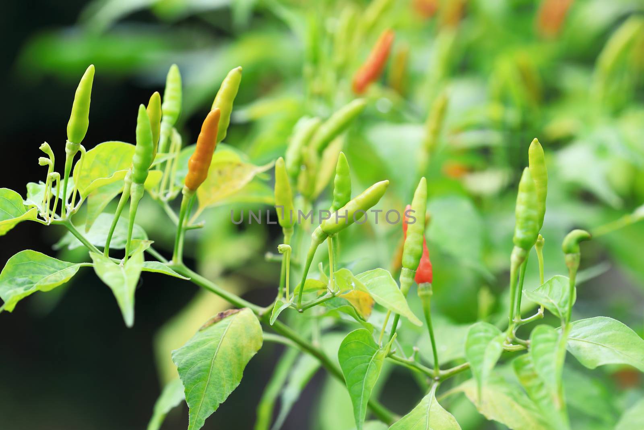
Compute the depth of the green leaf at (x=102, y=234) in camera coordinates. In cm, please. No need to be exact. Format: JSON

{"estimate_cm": 31}

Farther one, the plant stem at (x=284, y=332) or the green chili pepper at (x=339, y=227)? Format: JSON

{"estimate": "plant stem"}

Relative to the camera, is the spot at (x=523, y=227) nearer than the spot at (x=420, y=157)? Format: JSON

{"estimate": true}

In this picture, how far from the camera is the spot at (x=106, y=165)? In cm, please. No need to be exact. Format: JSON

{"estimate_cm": 29}

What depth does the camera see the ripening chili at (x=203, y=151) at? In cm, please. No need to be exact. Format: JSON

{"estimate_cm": 28}

